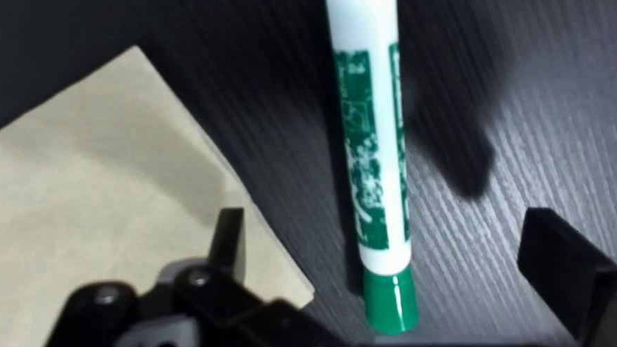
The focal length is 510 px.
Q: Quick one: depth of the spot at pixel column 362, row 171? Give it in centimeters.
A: 15.4
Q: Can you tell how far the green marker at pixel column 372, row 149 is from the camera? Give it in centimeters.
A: 14.9
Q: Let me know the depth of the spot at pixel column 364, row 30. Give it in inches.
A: 5.3
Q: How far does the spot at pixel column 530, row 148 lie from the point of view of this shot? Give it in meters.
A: 0.175
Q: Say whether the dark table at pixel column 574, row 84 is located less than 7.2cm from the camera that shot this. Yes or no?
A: no
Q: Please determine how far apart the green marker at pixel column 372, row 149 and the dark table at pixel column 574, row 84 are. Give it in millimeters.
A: 70
